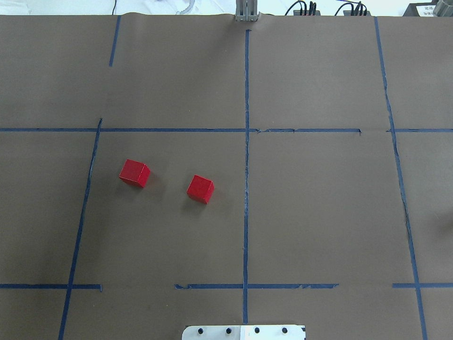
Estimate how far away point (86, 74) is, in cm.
95.9
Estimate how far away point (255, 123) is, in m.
0.904
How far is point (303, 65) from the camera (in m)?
0.977
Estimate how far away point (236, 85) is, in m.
0.945
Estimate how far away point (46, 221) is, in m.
0.803
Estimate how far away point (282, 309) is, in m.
0.738
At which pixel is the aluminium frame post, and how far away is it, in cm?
(246, 10), 99.3 cm
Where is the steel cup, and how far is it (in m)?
(443, 8), 1.075 m
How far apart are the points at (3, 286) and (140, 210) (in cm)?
33.8
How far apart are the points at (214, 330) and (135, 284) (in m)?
0.210
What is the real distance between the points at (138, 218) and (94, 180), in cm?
16.0
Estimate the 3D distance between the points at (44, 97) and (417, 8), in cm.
119.2
